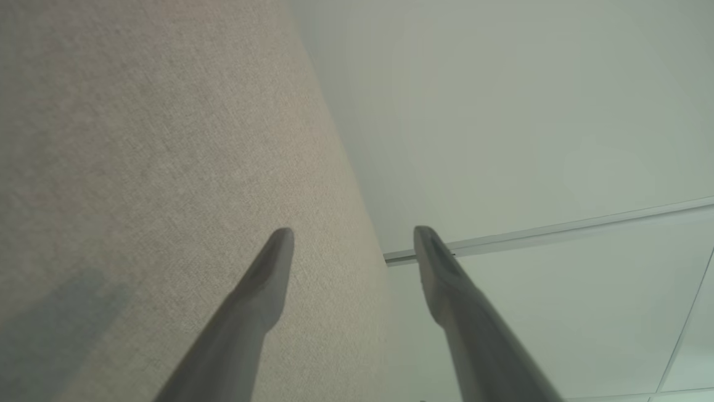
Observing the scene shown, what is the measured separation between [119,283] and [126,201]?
3.5 cm

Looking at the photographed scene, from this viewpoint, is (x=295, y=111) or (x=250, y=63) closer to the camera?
(x=250, y=63)

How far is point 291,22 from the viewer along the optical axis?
0.35m

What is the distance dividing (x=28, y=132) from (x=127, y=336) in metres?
0.09

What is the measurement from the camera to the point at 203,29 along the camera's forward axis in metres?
0.19

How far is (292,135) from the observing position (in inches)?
11.01

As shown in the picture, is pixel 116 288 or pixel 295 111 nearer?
pixel 116 288

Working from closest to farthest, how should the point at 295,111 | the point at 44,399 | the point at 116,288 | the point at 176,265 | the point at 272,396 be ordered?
1. the point at 44,399
2. the point at 116,288
3. the point at 176,265
4. the point at 272,396
5. the point at 295,111

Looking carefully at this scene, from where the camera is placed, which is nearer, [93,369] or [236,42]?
[93,369]

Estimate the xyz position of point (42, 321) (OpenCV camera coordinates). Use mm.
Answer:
(-110, 42, 102)

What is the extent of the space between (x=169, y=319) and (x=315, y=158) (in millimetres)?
209

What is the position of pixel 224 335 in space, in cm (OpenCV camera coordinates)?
(-2.9, 3.0, 6.8)

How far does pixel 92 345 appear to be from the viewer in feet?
0.38

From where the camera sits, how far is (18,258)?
98 millimetres

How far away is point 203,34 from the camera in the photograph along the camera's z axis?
188 millimetres

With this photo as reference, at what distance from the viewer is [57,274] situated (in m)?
0.11

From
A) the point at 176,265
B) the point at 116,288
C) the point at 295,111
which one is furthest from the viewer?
the point at 295,111

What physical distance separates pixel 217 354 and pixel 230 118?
0.564ft

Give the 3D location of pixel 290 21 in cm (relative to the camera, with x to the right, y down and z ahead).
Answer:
(-7.9, -21.1, 35.0)

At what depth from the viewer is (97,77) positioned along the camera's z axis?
12.6 cm

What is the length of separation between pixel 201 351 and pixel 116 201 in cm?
10.1

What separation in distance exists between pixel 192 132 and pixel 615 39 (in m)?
0.56

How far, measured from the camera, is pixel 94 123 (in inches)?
4.86
